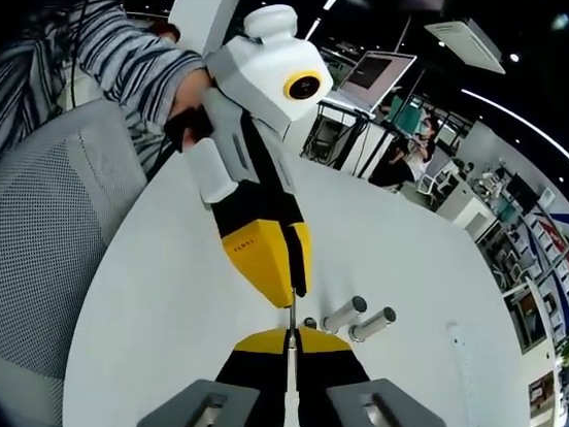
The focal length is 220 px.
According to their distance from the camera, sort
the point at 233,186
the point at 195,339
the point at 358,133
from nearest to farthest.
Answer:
the point at 233,186 → the point at 195,339 → the point at 358,133

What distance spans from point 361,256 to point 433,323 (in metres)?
0.20

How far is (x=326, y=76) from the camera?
130mm

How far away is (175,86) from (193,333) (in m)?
0.22

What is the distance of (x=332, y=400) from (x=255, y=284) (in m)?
0.07

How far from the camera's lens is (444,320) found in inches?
12.09

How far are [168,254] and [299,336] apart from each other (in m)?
0.20

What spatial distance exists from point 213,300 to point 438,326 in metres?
0.39

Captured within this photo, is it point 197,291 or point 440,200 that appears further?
point 440,200

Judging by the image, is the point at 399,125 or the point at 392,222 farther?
the point at 399,125

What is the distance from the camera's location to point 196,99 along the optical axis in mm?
125

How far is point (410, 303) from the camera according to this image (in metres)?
0.31

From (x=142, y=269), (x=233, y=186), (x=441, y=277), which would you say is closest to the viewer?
(x=233, y=186)

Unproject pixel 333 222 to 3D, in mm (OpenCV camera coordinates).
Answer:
(91, 16, 400)

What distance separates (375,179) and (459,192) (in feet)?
5.53

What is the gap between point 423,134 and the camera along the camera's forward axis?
67.59 inches

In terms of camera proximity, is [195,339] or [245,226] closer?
[245,226]

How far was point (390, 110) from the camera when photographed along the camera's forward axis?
161.1 centimetres

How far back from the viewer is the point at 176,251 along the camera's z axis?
242 millimetres

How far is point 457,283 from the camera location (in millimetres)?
419

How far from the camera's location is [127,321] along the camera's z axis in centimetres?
15.6

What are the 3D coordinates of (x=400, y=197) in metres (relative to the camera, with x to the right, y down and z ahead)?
(0.380, -0.059, 0.647)

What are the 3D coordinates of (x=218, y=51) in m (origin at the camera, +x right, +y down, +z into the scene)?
(-0.045, -0.114, 0.115)
